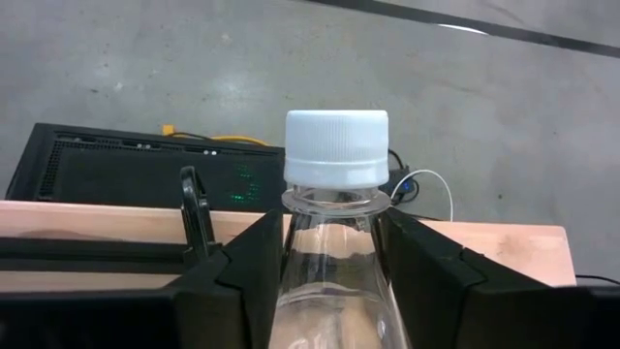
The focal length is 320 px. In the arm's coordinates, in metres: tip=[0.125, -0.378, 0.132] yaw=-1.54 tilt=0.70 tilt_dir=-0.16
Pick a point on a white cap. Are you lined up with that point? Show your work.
White cap: pixel (336, 139)
Spot straight below the gripper: (338, 225)
Offset right in the image ≈ -0.005 m
Offset up in the image ≈ 0.023 m
Image right, in the arm's axes = (cos(yaw), sin(yaw)) = (cos(-1.54), sin(-1.54)) = (0.031, -1.000)
Image up, in the arm's axes = (-sin(yaw), cos(yaw)) = (1.000, 0.031)
Move = offset right × image right + offset up × image up = -0.005 × (0.031, -1.000) + 0.023 × (1.000, 0.031) = (0.023, 0.006) m
Goal = tip + move = (0.125, -0.378) + (0.023, 0.006) = (0.148, -0.372) m
Distance to move = √(0.023² + 0.006²) = 0.024 m
Lined up (within 0.02 m)? 0.024 ≥ 0.02, so no
